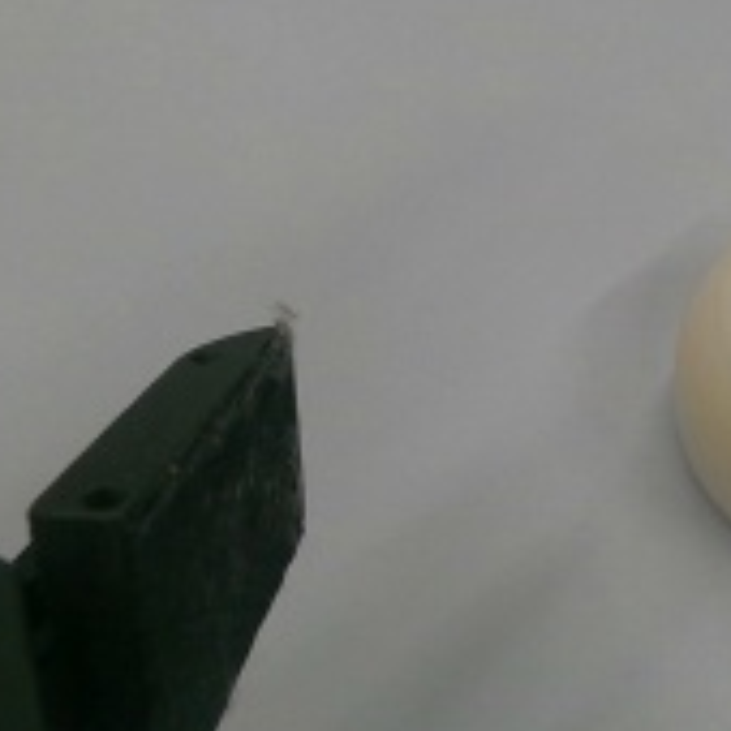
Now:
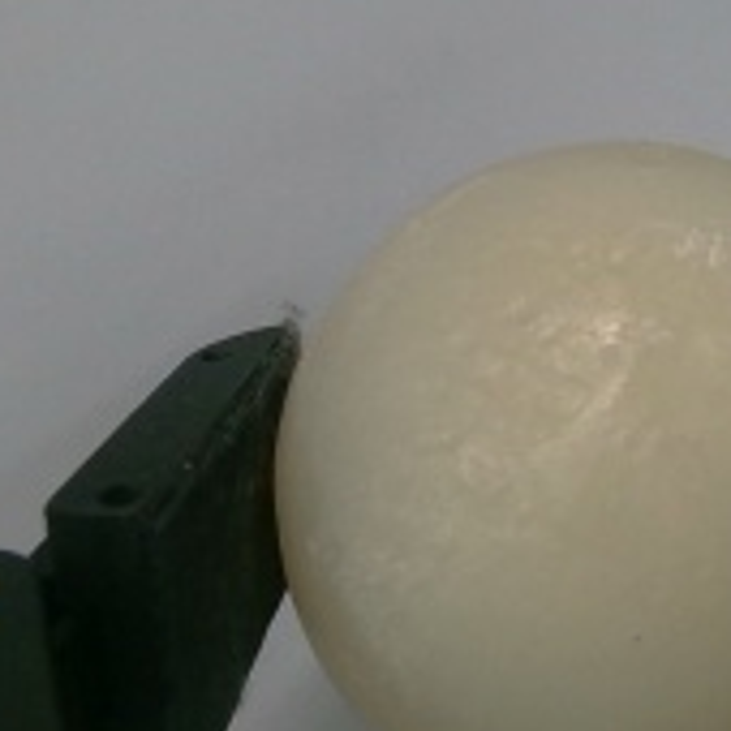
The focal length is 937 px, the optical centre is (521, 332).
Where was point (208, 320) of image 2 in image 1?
hidden
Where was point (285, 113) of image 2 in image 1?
[345, 184]
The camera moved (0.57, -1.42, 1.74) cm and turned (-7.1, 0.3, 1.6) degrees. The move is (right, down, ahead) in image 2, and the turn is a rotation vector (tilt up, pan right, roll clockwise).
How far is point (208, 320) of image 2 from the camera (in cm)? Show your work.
Same point in image 1: hidden, so can't triangulate
Depth by eye ≈ 17.0 cm
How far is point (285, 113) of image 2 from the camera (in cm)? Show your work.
Same point in image 1: (345, 184)
Lens distortion: small
Without the rotation = (345, 184) rotated by (7.1, -0.3, -1.6) degrees = (329, 67)
Shift in y = 67 - 113 = -46 px
Pixels from centre = 67 - 332 = -265 px
Depth = (focal length × move down - pixels from centre × move ahead) / shift = (937 × (-1.42) - (-265) × 1.74) / (-46) = (-1330.54 - (-461.1)) / (-46) = -869.44 / (-46) = 18.9 cm
